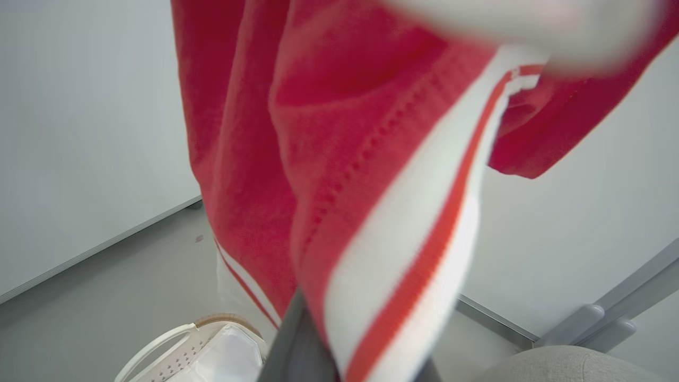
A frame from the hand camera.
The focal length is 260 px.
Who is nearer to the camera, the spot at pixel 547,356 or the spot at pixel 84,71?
The spot at pixel 547,356

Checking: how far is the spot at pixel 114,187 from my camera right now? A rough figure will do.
21 in

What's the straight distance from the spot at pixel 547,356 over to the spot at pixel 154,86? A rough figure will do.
32 in

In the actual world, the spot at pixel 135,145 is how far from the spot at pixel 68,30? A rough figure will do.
9 in

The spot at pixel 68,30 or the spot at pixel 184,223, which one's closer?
The spot at pixel 68,30

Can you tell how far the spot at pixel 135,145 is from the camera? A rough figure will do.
21 in

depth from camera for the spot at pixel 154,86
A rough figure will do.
20 in

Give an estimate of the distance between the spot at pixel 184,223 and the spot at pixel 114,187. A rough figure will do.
11 in

